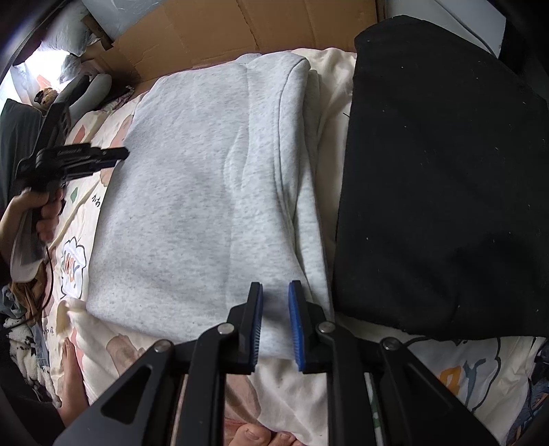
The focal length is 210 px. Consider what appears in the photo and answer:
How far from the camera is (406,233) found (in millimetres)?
100

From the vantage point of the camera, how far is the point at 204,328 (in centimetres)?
13.4

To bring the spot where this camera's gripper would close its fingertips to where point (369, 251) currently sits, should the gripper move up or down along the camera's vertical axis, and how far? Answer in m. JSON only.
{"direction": "up", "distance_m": 0.024}

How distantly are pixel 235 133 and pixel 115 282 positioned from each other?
0.185m

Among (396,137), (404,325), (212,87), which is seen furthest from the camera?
(212,87)

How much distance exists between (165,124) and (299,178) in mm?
200

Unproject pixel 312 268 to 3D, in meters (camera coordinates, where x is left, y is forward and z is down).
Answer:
(-0.023, 0.130, 0.024)

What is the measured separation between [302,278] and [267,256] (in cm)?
2.6

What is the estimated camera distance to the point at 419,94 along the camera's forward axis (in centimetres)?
10.6

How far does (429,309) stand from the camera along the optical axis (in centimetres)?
8.1

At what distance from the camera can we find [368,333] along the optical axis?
4.96 inches

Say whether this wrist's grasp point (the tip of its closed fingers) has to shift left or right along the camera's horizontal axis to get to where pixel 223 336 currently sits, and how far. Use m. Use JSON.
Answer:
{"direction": "left", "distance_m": 0.022}

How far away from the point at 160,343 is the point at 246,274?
7.7 centimetres

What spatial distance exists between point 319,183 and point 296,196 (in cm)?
3.8

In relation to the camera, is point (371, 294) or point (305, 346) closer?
point (305, 346)

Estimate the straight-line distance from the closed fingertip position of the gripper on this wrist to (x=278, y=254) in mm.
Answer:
22

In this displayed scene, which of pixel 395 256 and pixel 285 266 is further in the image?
pixel 285 266

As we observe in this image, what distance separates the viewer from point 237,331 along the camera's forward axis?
79 millimetres

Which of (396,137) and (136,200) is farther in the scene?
(136,200)

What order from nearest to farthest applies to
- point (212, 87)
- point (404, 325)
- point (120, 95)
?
point (404, 325)
point (212, 87)
point (120, 95)

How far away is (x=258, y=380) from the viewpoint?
0.133 m

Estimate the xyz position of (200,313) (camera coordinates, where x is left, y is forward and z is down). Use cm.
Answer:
(5.5, 13.9, 6.0)

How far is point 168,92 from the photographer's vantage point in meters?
0.238

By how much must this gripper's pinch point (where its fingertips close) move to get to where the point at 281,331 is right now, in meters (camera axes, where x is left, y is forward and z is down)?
(-0.002, -0.012, 0.024)

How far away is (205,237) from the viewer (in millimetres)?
157

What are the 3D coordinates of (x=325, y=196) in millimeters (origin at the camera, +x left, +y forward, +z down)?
(-40, 167, -28)

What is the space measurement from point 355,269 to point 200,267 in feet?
0.356
